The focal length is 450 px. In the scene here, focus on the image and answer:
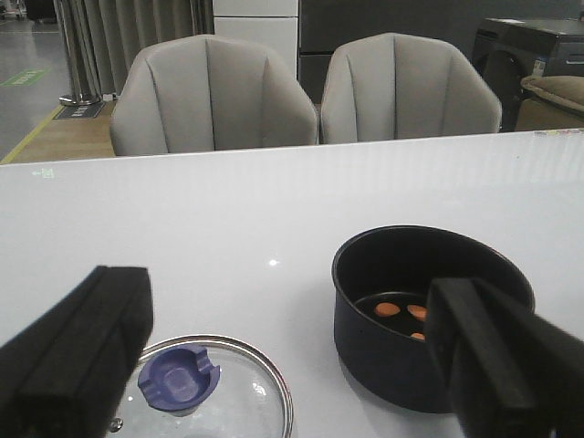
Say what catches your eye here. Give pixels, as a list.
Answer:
- glass lid (245,401)

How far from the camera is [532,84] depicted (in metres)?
1.753

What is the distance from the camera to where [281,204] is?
2.294 feet

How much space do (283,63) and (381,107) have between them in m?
0.288

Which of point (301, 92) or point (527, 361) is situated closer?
point (527, 361)

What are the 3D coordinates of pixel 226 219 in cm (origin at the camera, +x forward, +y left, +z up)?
(65.9, 9.6, -2.8)

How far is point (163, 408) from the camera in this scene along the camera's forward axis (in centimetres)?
31.7

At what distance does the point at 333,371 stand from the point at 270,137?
30.75 inches

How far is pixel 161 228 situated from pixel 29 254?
6.43 inches

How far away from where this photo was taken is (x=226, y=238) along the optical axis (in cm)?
61.4

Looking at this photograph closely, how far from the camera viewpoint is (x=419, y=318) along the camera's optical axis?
18.53 inches

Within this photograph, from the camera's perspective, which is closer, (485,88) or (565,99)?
(485,88)

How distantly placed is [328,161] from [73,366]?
2.597ft

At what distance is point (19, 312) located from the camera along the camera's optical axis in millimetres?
483

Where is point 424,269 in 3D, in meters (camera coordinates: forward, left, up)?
(0.487, -0.143, -0.075)

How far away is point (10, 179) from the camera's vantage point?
2.484ft

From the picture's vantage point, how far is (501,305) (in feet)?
0.300

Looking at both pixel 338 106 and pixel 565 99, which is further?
pixel 565 99
